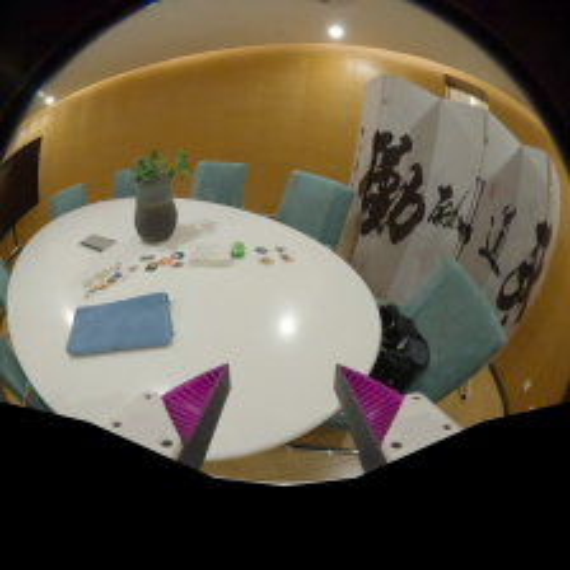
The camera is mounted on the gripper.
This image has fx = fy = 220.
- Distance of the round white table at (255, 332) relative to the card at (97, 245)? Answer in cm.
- Around 91.7cm
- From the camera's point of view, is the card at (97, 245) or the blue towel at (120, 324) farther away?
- The card
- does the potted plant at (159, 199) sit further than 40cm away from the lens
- Yes
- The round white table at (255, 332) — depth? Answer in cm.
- Around 55.0cm
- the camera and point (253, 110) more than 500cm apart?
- No
